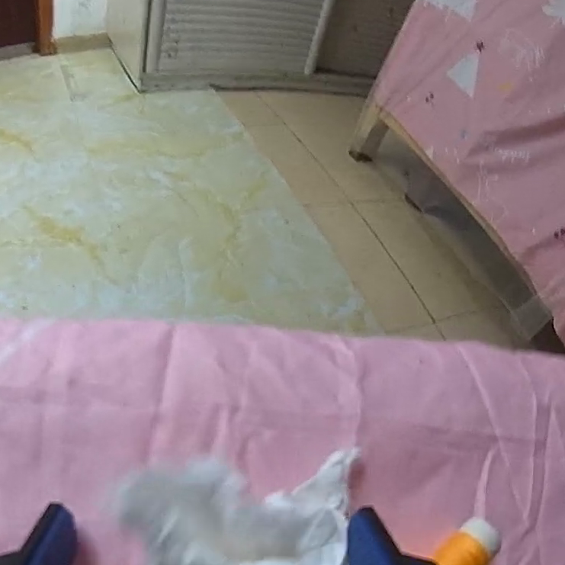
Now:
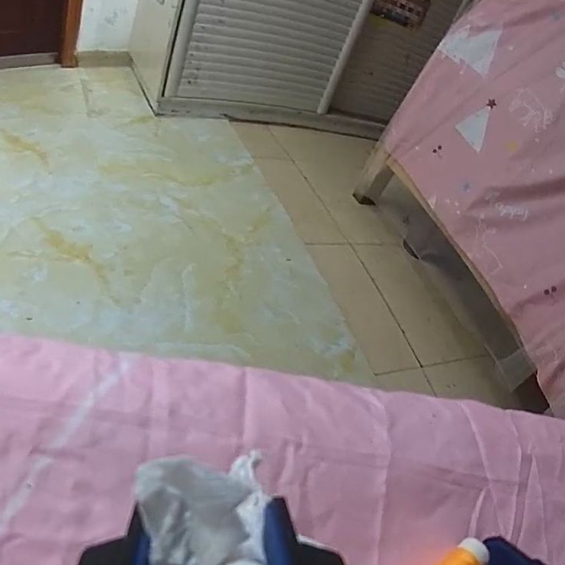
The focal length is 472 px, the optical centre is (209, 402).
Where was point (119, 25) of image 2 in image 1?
[93, 8]
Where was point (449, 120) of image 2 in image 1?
[439, 67]
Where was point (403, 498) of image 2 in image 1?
[382, 468]
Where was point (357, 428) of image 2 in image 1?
[316, 383]
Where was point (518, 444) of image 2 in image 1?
[533, 392]
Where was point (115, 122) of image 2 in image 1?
[99, 103]
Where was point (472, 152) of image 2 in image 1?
[465, 98]
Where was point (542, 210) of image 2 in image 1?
[544, 151]
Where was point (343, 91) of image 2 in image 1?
[329, 49]
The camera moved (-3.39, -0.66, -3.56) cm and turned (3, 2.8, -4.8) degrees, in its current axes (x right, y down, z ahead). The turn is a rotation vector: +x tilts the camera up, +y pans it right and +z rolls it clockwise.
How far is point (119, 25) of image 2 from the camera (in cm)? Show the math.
In image 1: (93, 8)
Lens distortion: too large to triangulate
Estimated depth ≈ 168.3 cm
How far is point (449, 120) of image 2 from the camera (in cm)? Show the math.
In image 1: (439, 67)
Lens distortion: too large to triangulate
Estimated depth ≈ 115.7 cm
